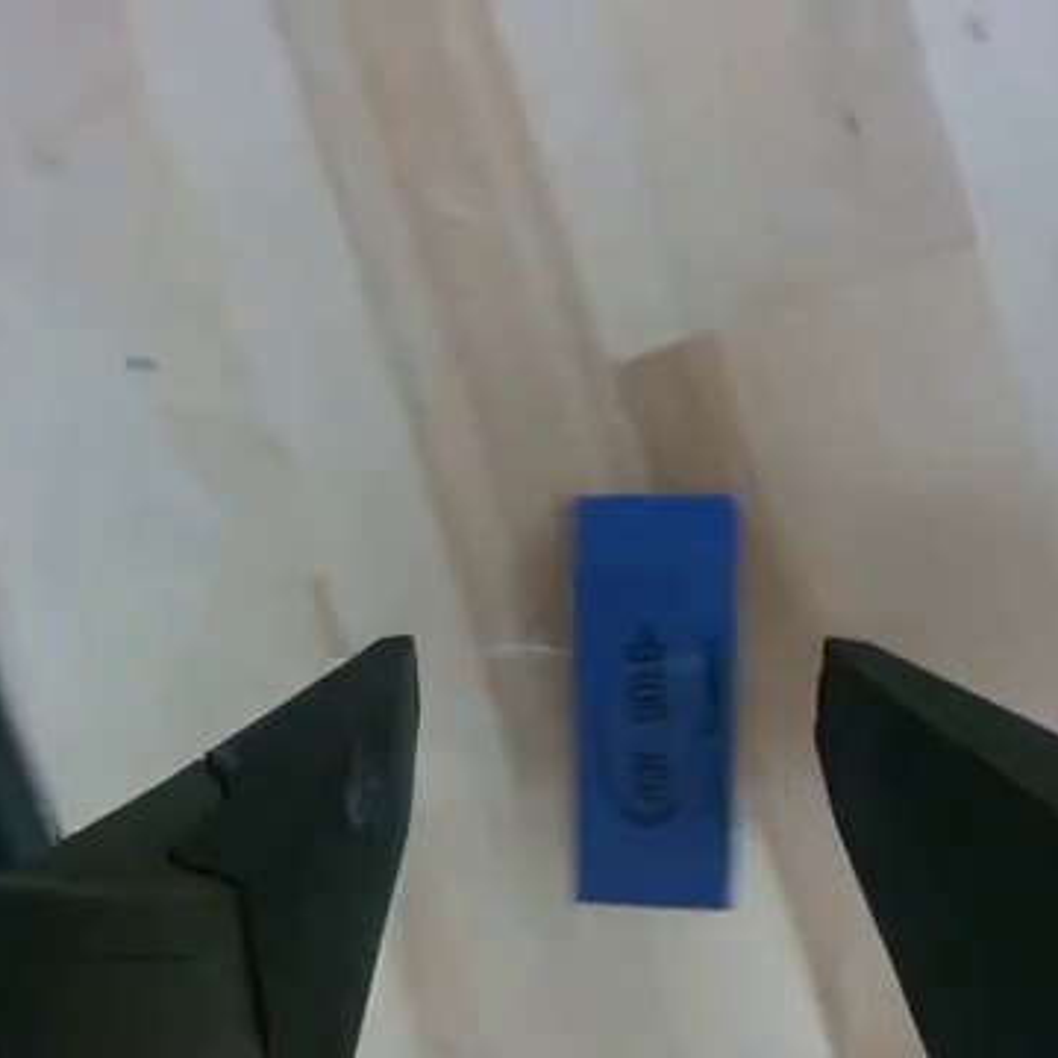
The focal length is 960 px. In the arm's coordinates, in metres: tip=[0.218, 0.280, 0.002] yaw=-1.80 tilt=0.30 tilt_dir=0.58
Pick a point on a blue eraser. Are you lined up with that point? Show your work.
Blue eraser: at (659, 739)
Spot straight below the gripper: (637, 682)
Error right in the image ≈ 0.003 m
Error up in the image ≈ -0.004 m
Image right, in the arm's axes = (cos(yaw), sin(yaw)) = (cos(-1.80), sin(-1.80)) = (-0.227, -0.974)
Image up, in the arm's axes = (-sin(yaw), cos(yaw)) = (0.974, -0.227)
Move = error right · image right + error up · image up = 0.003 · (-0.227, -0.974) + (-0.004) · (0.974, -0.227) = (-0.005, -0.002) m
Goal = tip + move = (0.218, 0.280) + (-0.005, -0.002) = (0.213, 0.278) m
Distance to move = √((-0.005)² + (-0.002)²) = 0.005 m
Lined up (within 0.02 m)? 0.005 < 0.02, so yes
